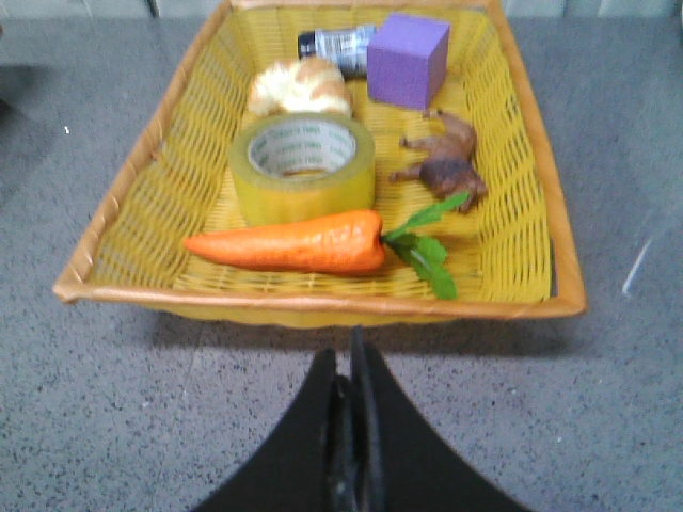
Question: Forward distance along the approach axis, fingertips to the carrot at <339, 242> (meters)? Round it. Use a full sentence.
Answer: The approach-axis offset between the TCP and the carrot at <339, 242> is 0.22 m.

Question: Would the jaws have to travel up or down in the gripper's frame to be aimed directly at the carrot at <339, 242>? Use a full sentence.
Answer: To aim directly at the carrot at <339, 242>, the end effector must shift, in its own frame, down.

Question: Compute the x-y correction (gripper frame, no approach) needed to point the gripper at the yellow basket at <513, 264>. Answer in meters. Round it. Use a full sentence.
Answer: To line the gripper up with the yellow basket at <513, 264> in its own frame, it should move 0.11 m to the right and 0.06 m down.

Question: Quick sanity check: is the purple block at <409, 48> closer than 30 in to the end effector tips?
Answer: Yes.

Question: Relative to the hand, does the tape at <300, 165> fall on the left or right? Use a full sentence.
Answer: To grasp the tape at <300, 165>, the jaws have to slide left.

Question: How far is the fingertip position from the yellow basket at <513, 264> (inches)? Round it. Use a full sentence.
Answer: The straight-line distance between the gripper tips and the yellow basket at <513, 264> is 10 in.

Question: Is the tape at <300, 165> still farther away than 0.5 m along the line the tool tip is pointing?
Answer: No.

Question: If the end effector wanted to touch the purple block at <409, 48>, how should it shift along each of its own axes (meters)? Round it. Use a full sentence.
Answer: In the gripper's own frame, the offset from the fingertips to the purple block at <409, 48> is 0.06 m to the right, 0.07 m up and 0.39 m forward.

